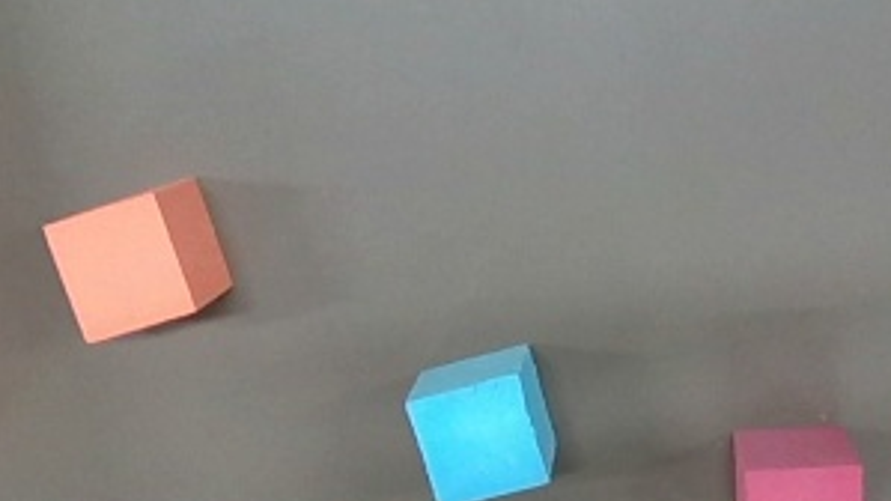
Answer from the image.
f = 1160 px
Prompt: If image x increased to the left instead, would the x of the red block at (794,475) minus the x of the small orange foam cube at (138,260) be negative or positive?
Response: Negative.

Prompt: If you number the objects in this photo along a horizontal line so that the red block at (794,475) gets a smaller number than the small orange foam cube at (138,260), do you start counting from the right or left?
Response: Right.

